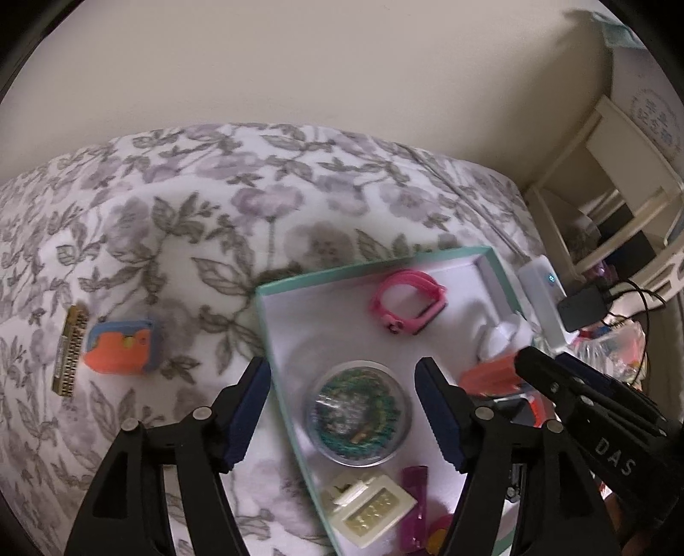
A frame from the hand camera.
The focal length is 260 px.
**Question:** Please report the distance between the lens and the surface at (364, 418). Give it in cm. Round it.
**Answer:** 15 centimeters

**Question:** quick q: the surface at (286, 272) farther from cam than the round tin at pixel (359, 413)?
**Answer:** yep

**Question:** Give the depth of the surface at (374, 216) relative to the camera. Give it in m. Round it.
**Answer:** 0.26 meters

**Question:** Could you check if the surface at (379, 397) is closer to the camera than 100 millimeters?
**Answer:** nope

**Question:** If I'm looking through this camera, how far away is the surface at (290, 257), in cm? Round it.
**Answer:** 22 centimeters

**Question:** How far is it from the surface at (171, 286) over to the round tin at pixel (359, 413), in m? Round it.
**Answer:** 0.18 meters

